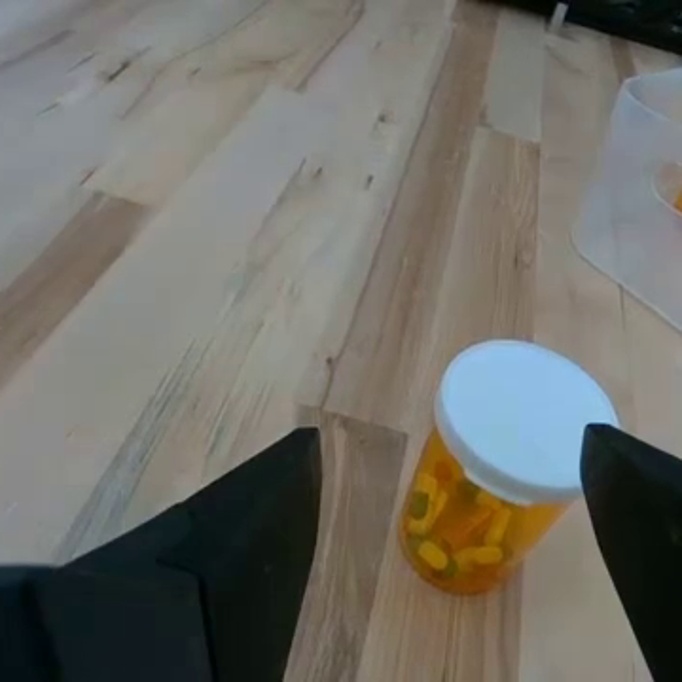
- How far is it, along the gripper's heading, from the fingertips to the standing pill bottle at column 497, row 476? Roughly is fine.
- about 3 cm
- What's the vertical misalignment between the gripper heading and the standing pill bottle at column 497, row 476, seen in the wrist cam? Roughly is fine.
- down by 2 cm
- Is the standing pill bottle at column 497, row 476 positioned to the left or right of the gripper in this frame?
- right
